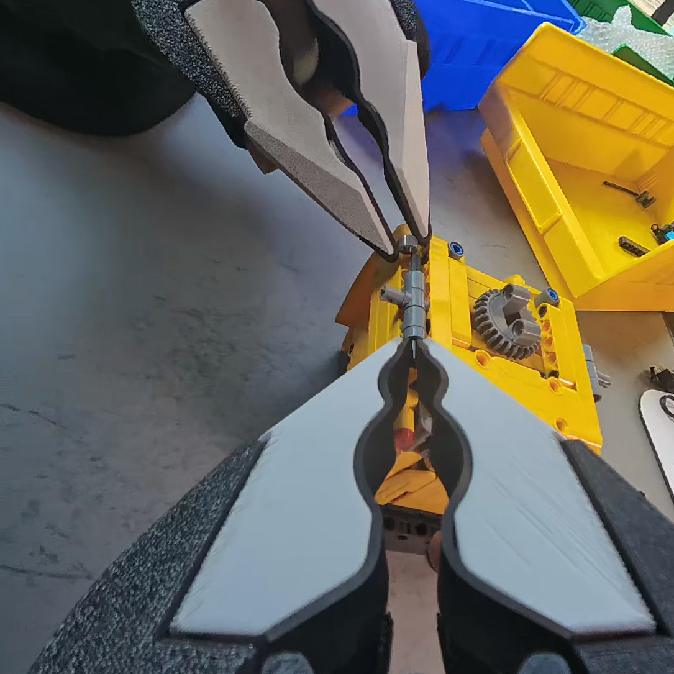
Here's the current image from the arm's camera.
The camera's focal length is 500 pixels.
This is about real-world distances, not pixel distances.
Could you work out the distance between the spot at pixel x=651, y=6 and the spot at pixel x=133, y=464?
about 548.0 cm
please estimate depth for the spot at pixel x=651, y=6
about 408.4 cm
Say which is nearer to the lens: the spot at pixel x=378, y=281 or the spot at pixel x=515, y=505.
the spot at pixel x=515, y=505
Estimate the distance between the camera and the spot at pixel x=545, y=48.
about 41.0 cm
